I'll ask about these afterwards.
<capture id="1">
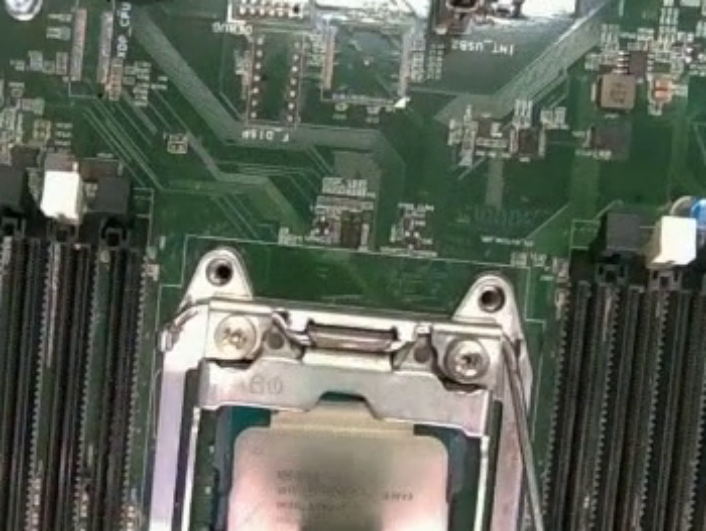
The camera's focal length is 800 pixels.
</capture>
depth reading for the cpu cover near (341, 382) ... 15.9 cm
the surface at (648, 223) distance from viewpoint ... 16.8 cm
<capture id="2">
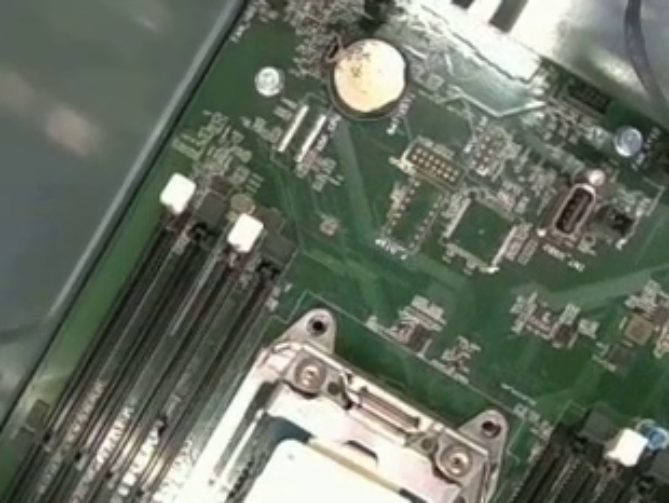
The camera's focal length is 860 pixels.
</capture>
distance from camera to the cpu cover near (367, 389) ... 23.3 cm
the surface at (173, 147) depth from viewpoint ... 24.1 cm
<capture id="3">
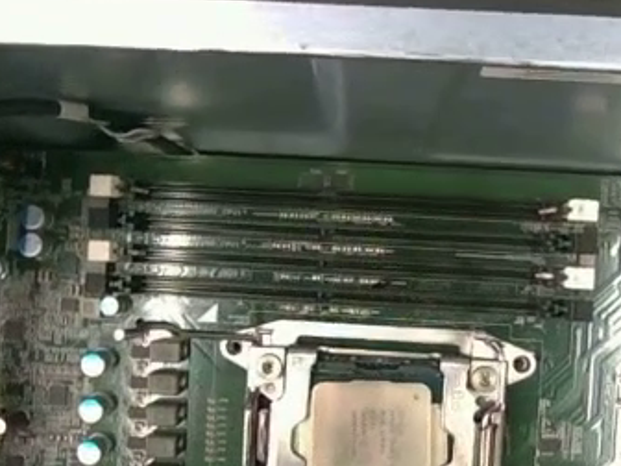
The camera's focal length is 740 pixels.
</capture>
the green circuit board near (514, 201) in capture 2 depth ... 24.2 cm
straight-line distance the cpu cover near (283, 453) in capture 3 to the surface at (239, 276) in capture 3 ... 5.9 cm
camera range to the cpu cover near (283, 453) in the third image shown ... 23.1 cm
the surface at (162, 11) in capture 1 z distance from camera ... 16.3 cm
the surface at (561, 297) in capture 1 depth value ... 16.7 cm
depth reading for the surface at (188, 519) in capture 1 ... 16.2 cm
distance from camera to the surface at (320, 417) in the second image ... 23.2 cm
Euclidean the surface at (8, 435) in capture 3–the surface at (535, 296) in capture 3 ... 18.0 cm
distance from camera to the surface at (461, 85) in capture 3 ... 14.7 cm
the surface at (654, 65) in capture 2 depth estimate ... 25.7 cm
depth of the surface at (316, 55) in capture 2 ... 24.3 cm
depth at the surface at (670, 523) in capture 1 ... 16.6 cm
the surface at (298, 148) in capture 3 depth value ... 22.9 cm
